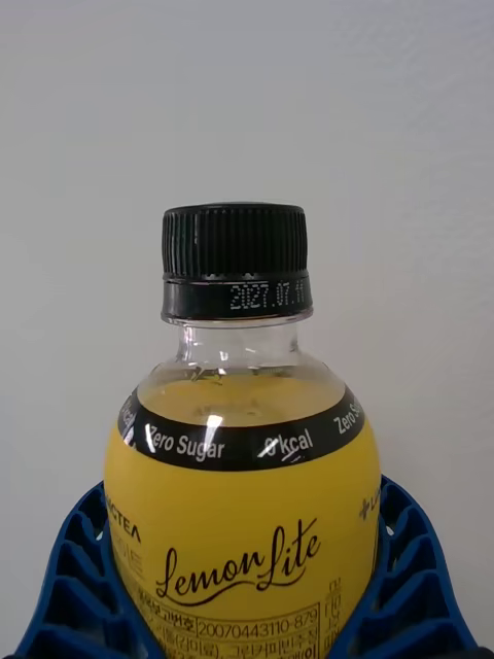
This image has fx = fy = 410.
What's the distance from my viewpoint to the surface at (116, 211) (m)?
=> Approximately 0.220 metres
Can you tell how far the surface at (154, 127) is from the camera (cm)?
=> Approximately 21.2 centimetres
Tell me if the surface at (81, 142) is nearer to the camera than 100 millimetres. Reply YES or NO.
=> NO
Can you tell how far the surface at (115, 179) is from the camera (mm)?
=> Approximately 220 millimetres
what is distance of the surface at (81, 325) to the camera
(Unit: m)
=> Approximately 0.233 metres
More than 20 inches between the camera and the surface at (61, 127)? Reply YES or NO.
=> NO
